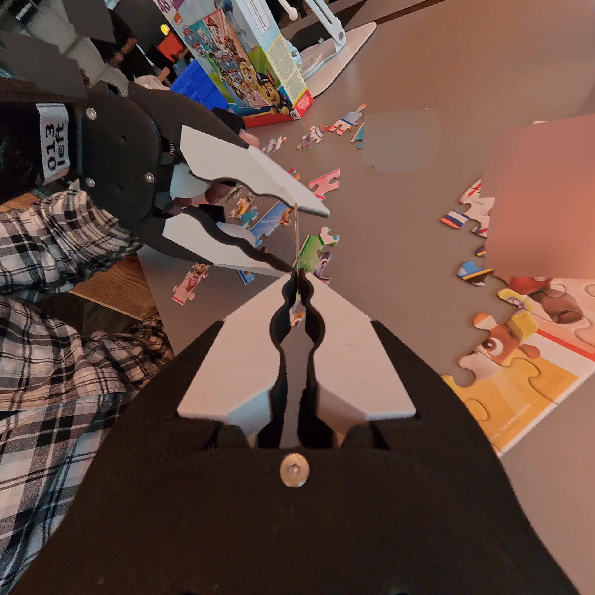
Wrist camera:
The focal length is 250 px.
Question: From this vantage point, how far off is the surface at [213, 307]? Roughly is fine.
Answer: About 0.30 m

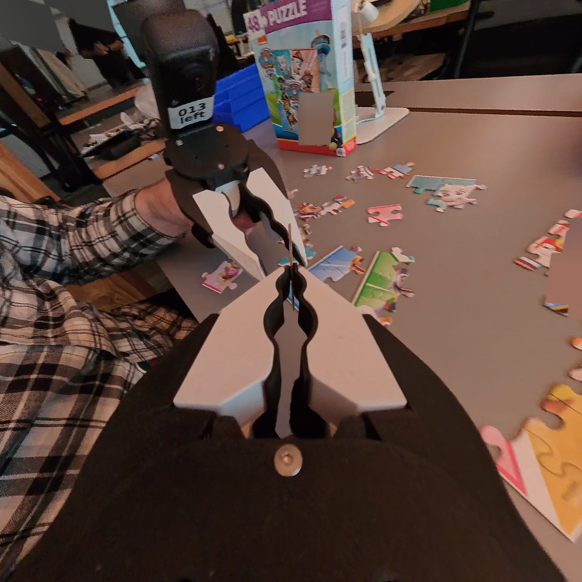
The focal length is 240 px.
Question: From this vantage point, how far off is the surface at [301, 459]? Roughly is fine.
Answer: About 0.05 m

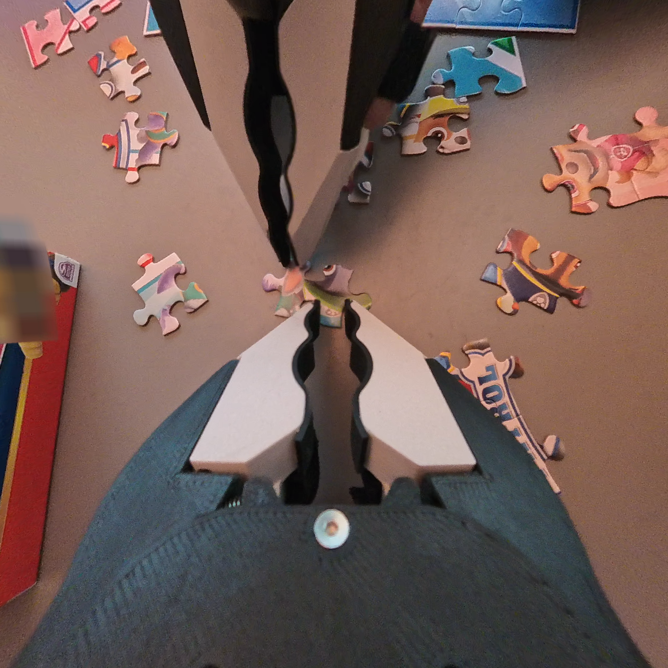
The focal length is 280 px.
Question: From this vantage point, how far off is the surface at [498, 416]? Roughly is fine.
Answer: About 0.14 m

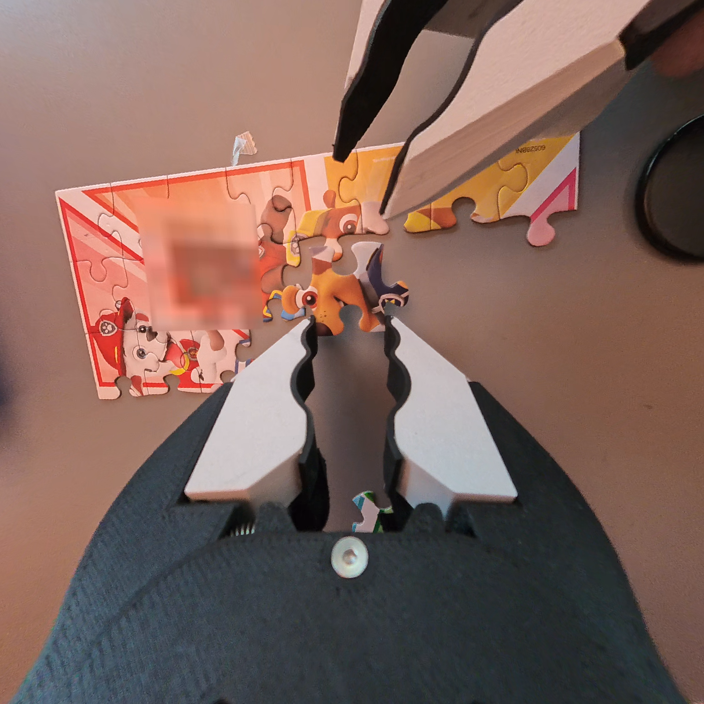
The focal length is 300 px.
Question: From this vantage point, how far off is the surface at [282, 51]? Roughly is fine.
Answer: About 0.14 m

